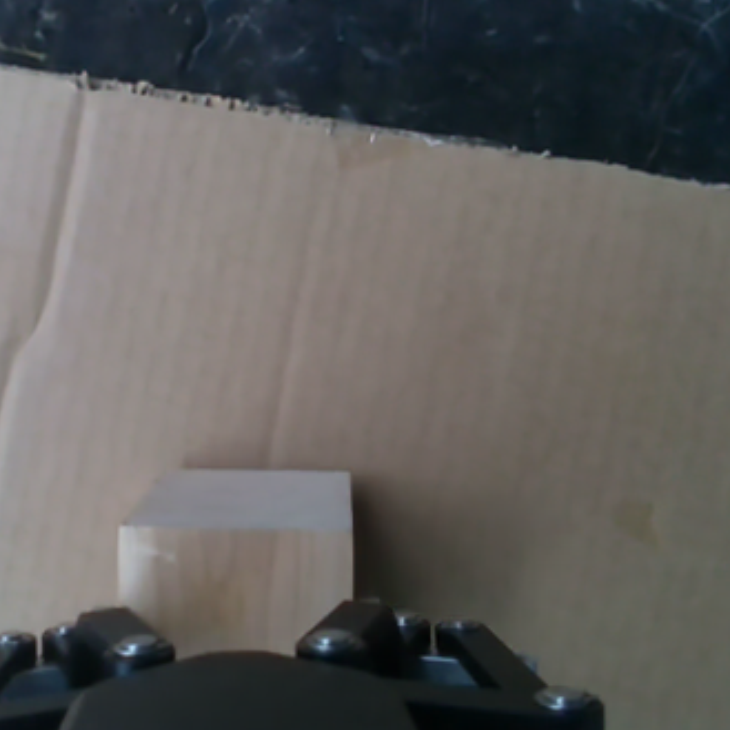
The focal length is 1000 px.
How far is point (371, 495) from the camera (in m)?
0.308
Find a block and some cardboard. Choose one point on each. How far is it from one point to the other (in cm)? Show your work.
Block: at (236, 551), depth ≈ 18.6 cm
Cardboard: at (600, 373), depth ≈ 30.4 cm
Difference in the image plane ≈ 11.2 cm
Depth difference = 30.4 - 18.6 = 11.8 cm
Distance = sqrt(difference in the image plane^2 + depth difference^2) = sqrt(11.2^2 + 11.8^2) = 16.3 cm
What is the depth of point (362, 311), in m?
0.309
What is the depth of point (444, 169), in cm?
30.9
